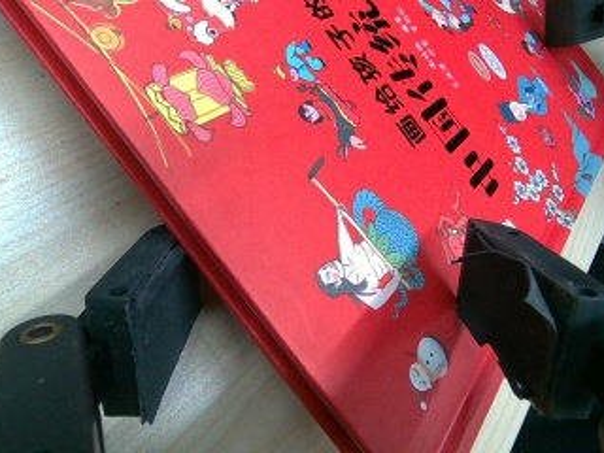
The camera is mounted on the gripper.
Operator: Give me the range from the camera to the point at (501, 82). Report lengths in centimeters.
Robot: 18.1 centimeters or so.
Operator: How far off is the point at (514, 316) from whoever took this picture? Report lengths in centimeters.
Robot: I'd say 8.1 centimeters.
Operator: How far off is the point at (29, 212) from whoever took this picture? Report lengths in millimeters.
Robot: That's 94 millimeters.
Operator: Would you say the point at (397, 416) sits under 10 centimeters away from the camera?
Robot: Yes
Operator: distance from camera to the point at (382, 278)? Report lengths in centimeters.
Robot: I'd say 9.5 centimeters.
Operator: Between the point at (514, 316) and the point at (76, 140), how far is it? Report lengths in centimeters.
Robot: I'd say 11.0 centimeters.
